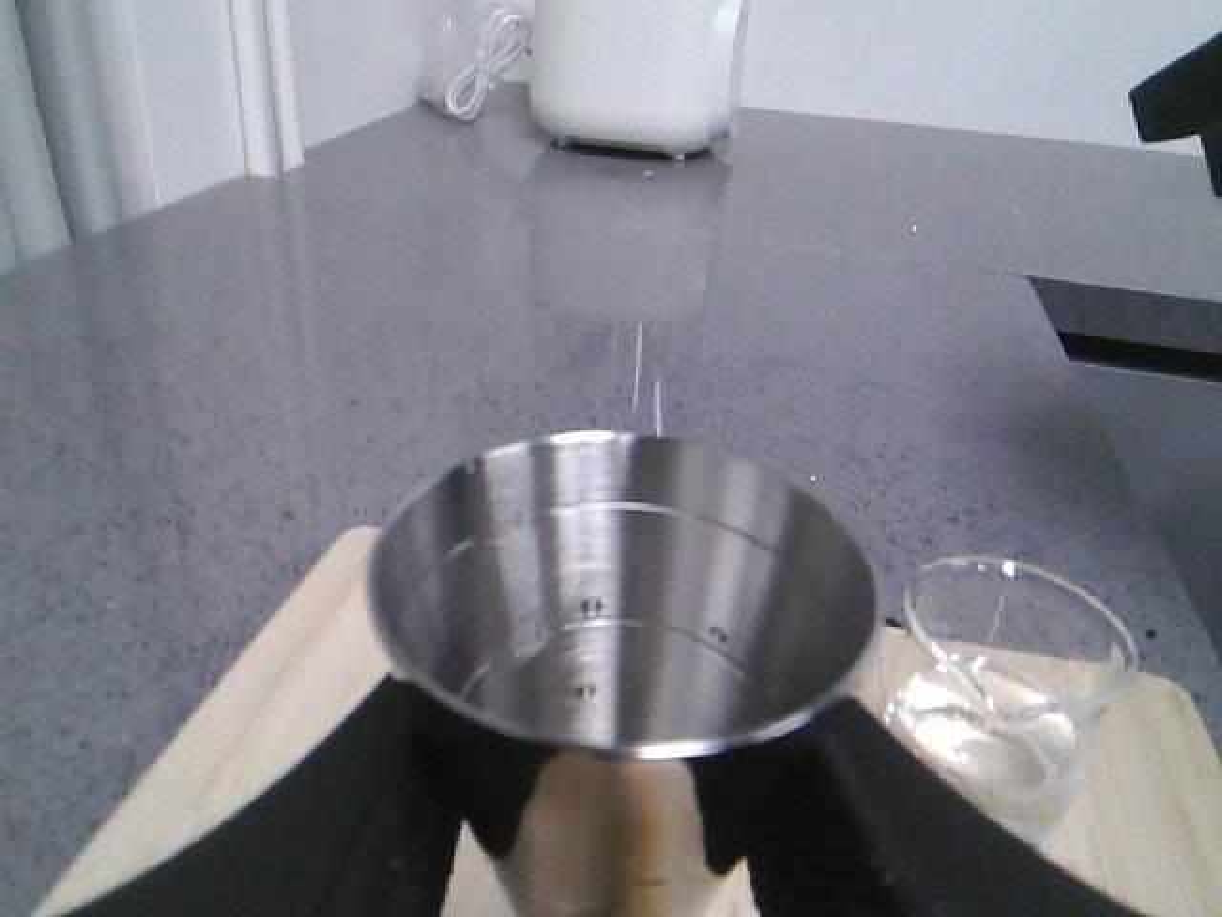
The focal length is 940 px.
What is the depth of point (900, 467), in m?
0.438
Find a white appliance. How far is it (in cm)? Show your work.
Location: (634, 75)
Opposite edges: (531, 78), (739, 78)
Apparent span = 739 - 531 = 208 px
Real span ≈ 20.9 cm
Depth = focal length · real span / apparent span = 940 · 20.9 / 208 = 94.5 cm
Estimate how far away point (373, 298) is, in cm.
57.5
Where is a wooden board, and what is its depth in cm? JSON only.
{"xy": [1138, 835], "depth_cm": 24.1}
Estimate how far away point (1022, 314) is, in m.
0.634
